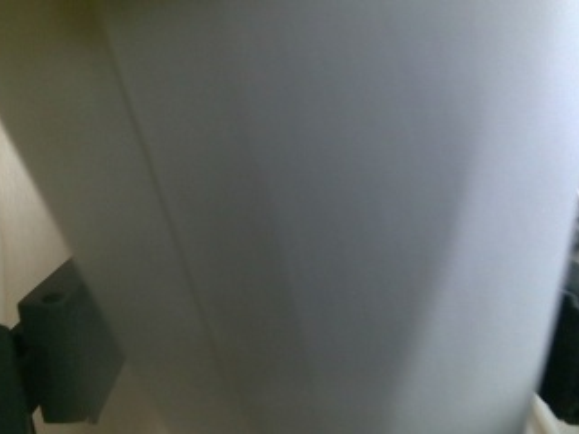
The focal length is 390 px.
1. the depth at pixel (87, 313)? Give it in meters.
0.063 meters
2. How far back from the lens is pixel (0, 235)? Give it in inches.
4.6 inches
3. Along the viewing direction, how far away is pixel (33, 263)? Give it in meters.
0.121 meters
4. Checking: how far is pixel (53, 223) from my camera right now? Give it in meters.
0.132 meters
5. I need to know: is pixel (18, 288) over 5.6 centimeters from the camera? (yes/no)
Yes
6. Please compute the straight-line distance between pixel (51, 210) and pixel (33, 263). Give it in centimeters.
2.0 centimeters
